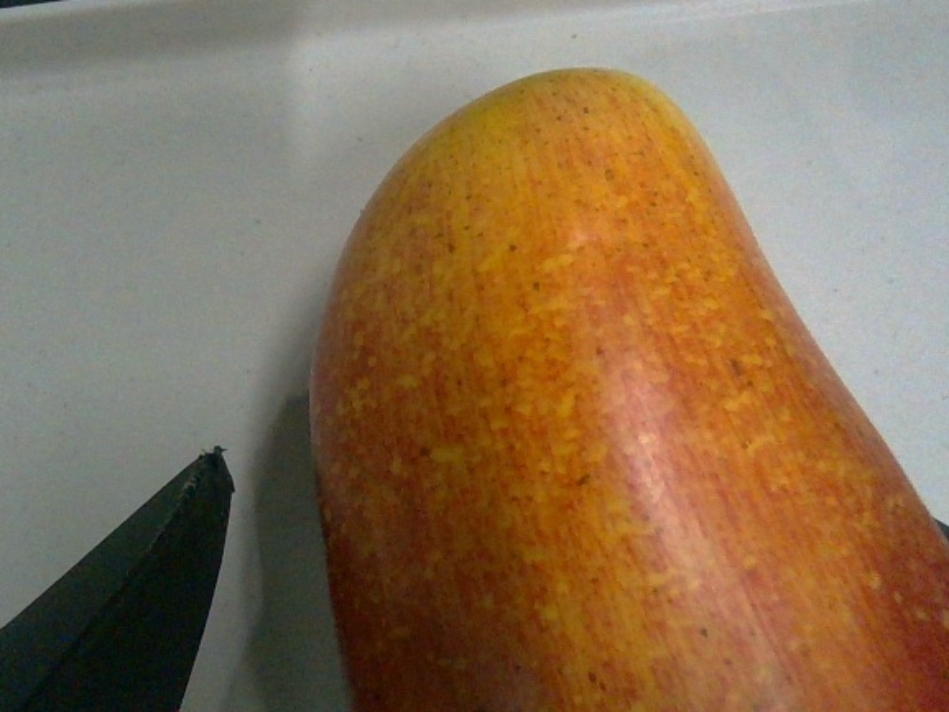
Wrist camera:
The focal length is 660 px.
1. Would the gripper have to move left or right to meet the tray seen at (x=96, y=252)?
left
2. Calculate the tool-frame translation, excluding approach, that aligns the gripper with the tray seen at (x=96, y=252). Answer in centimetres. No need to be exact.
left 7cm and up 2cm
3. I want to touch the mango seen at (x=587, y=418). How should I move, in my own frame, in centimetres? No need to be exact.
right 0cm, up 3cm and back 3cm
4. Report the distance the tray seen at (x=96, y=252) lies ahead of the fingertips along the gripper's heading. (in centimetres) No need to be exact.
4cm
